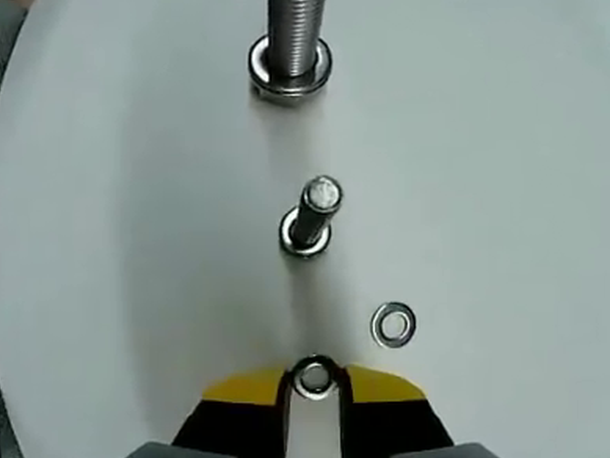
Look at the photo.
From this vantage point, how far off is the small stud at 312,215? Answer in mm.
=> 79 mm.
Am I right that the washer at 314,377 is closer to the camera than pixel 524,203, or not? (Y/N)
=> Y.
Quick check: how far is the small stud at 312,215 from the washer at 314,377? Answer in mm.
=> 77 mm.
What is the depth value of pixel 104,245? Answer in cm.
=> 12.7 cm.
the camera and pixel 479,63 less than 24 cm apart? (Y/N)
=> Y.
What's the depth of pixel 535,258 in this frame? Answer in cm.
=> 14.0 cm.
